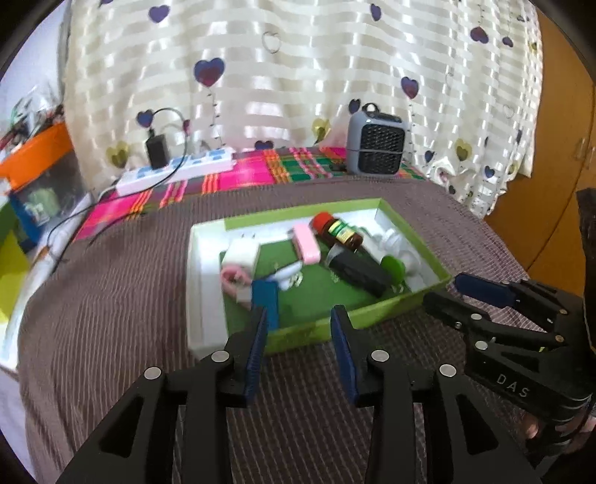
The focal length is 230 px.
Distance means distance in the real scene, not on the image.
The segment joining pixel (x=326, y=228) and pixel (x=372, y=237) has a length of 7.2 centimeters.
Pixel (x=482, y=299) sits 13.9 centimeters from the camera.
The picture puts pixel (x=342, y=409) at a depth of 14.2 centimeters.
